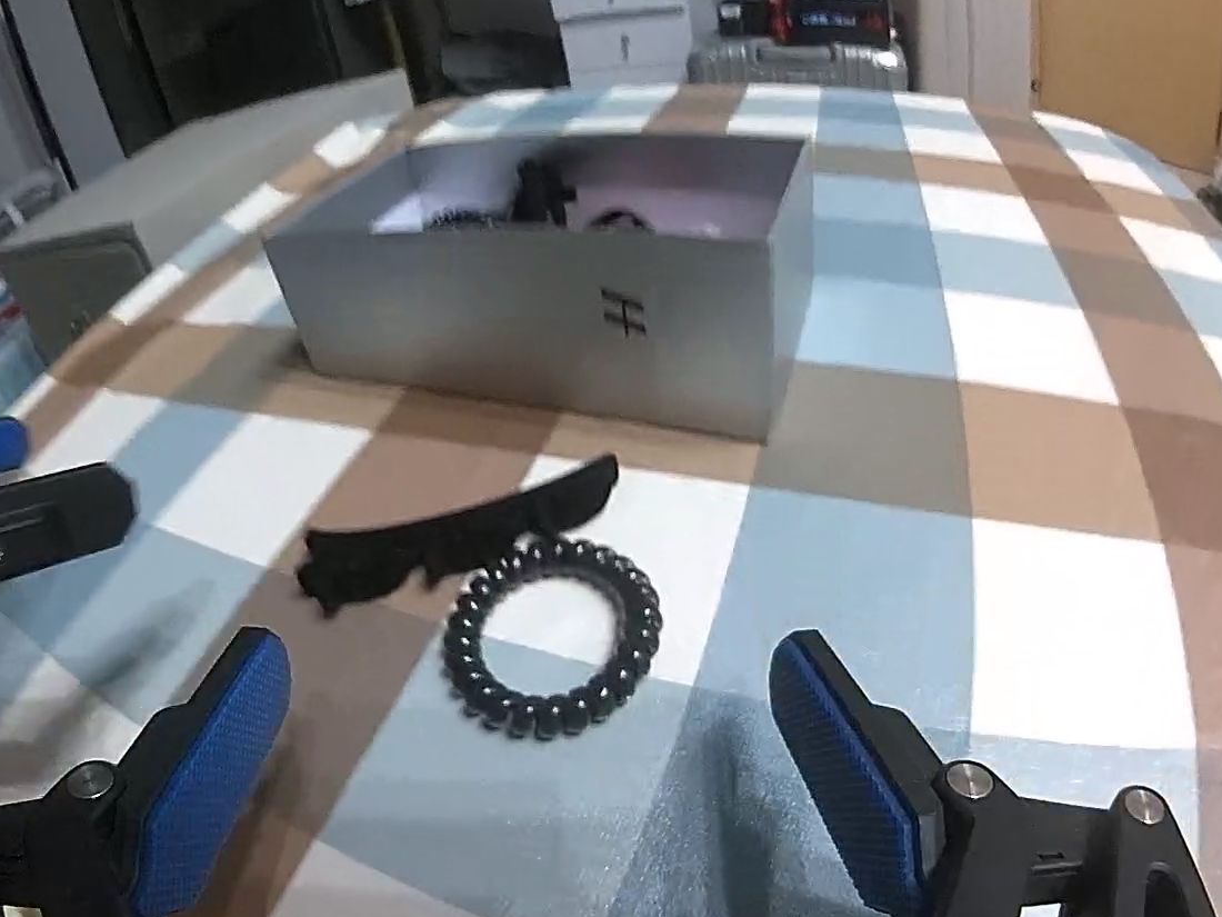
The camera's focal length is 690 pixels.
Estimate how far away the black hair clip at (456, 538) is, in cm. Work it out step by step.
Actual size ≈ 8.8 cm
Edges: (296, 580), (607, 500)
Size in the image = sqrt((607 - 296)^2 + (580 - 500)^2) = 321 px
Distance = focal length * actual size / size in the image = 690 * 8.8 / 321 = 18.9 cm
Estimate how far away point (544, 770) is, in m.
0.133
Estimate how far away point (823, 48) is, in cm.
111.7
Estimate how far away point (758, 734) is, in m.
0.130
